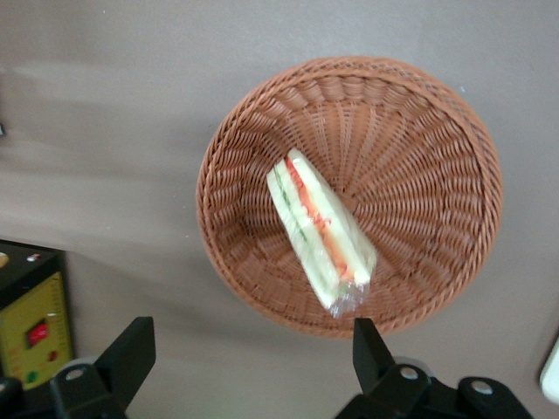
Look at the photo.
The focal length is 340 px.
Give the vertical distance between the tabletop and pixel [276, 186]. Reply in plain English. Pixel [276, 186] is 4.5 centimetres above the tabletop.
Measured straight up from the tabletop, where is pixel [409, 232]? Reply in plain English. Relative to the tabletop, the height of pixel [409, 232] is 1.6 centimetres.
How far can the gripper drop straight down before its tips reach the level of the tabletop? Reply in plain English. To bring its tips level with the tabletop, the hand must descend 23.8 centimetres.
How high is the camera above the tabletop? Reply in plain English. The camera is 37.0 centimetres above the tabletop.
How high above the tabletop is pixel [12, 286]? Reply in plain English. Relative to the tabletop, the height of pixel [12, 286] is 8.6 centimetres.
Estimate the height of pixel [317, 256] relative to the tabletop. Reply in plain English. Measured up from the tabletop, pixel [317, 256] is at 10.8 centimetres.
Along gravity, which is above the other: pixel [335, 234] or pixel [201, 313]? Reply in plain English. The one that's higher is pixel [335, 234].
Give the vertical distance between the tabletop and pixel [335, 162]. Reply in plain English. Relative to the tabletop, the height of pixel [335, 162] is 2.2 centimetres.
